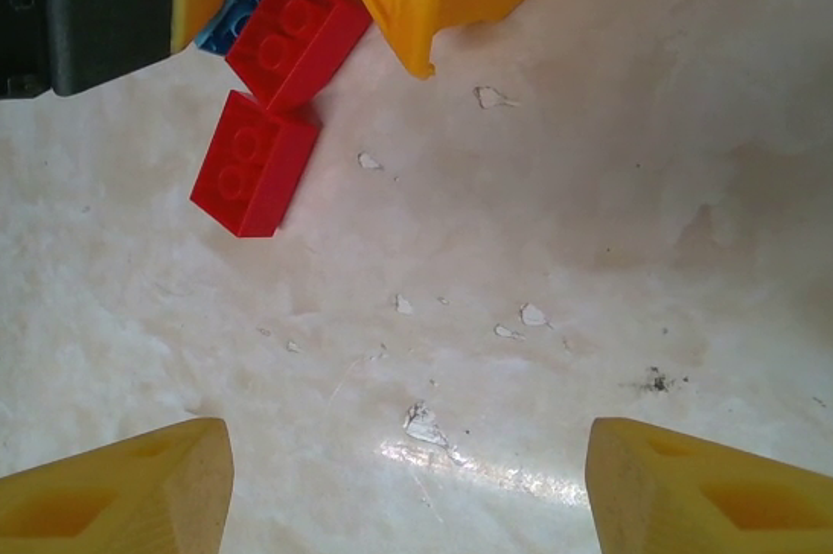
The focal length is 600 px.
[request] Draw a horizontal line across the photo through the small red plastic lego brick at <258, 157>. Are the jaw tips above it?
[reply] No
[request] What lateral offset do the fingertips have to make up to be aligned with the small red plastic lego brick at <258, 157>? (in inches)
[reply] Left by 2.2 inches
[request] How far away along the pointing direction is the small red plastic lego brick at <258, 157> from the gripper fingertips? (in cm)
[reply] 14.3 centimetres
